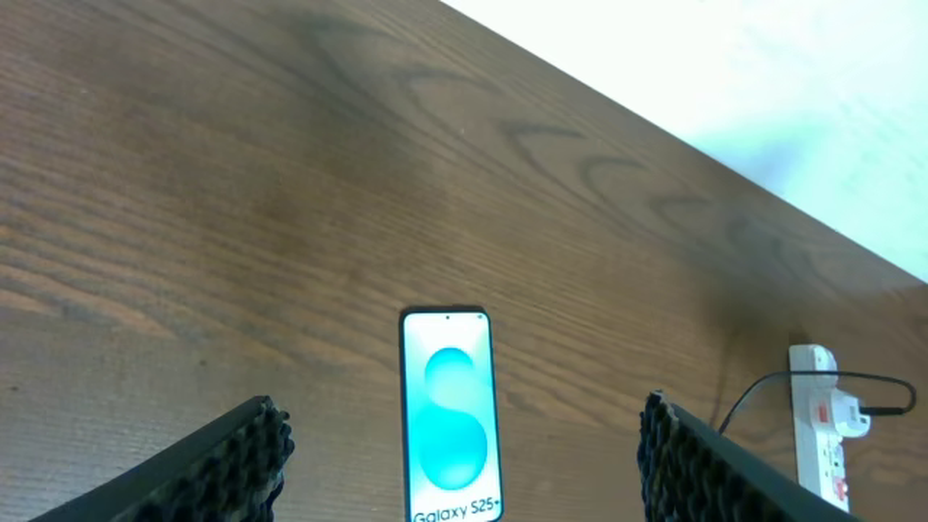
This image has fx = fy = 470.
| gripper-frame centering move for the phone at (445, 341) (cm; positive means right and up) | [-1.7, -14.0] |
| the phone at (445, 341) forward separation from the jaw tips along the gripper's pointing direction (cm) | 22.4 |
